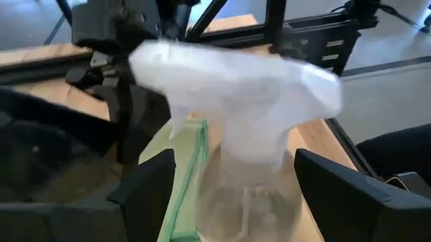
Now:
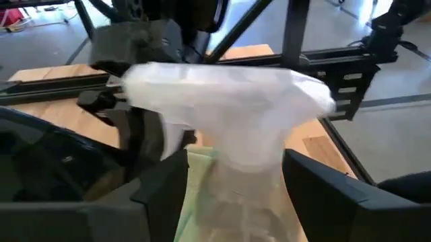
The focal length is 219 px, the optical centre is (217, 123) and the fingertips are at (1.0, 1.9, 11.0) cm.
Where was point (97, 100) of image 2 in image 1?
[85, 77]
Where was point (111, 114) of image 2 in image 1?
[100, 90]
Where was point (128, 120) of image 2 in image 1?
[117, 95]
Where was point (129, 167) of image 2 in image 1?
[120, 139]
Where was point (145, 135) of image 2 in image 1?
[133, 108]
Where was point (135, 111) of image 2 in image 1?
[121, 86]
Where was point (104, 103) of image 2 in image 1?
[91, 80]
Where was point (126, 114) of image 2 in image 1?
[114, 90]
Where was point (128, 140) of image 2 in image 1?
[117, 114]
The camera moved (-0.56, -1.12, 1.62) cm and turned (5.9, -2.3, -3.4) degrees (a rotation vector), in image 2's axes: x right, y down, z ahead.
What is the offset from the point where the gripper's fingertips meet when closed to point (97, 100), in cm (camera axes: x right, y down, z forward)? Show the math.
In image 1: (85, 77)
Lens distortion: small
Corrected for the turn = (85, 77) rotated by (-5.9, 2.3, 3.4) degrees = (101, 94)
Shift in y = 94 − 100 = -6 px, too small to triangulate
Depth by eye ≈ 23.1 cm
Right of the camera = (x − centre x) × depth ÷ focal length = (97 − 217) × 23.1 ÷ 219 = -12.7 cm
Down from the camera = (y − centre y) × depth ÷ focal length = (100 − 123) × 23.1 ÷ 219 = -2.4 cm
Offset = (right, down, depth) − fingertips = (-12.7, -2.4, 23.1) − (1.0, 1.9, 11.0) = (-13.7, -4.3, 12.1) cm
Between the fingers? no
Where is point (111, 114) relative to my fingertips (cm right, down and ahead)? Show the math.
In image 1: (100, 90)
Lens distortion: small
Corrected for the turn = (100, 90) rotated by (-5.9, 2.3, 3.4) degrees = (114, 107)
Shift in y = 107 − 114 = -7 px, too small to triangulate
Depth by eye ≈ 22.7 cm
Right of the camera = (x − centre x) × depth ÷ focal length = (111 − 217) × 22.7 ÷ 219 = -11.0 cm
Down from the camera = (y − centre y) × depth ÷ focal length = (114 − 123) × 22.7 ÷ 219 = -0.9 cm
Offset = (right, down, depth) − fingertips = (-11.0, -0.9, 22.7) − (1.0, 1.9, 11.0) = (-12.0, -2.8, 11.7) cm
Between the fingers? no
